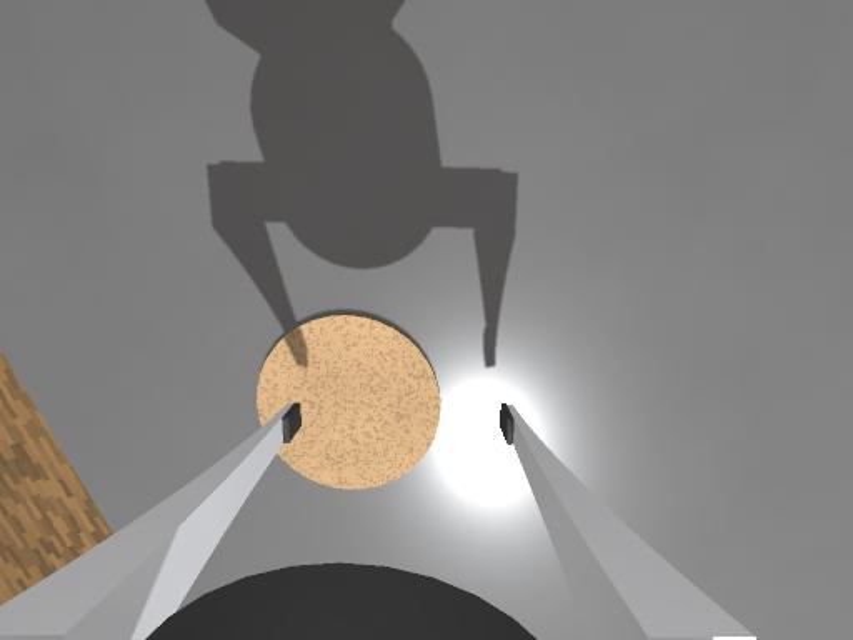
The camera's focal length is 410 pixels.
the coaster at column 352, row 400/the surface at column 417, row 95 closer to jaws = the coaster at column 352, row 400
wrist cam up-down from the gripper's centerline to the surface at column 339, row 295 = 5 cm up
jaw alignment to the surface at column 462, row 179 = 3 cm to the right; 10 cm up
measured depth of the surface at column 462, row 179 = 18 cm
